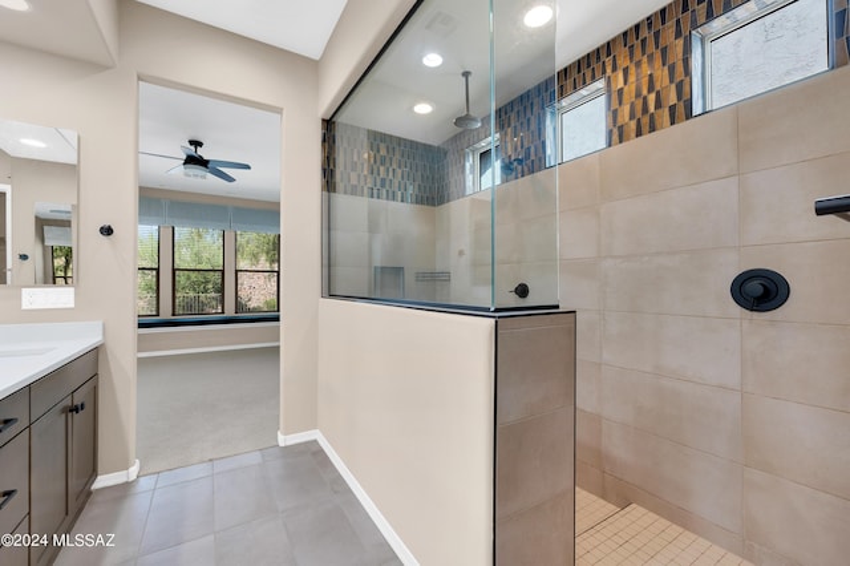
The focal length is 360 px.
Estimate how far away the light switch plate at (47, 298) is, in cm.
209.0
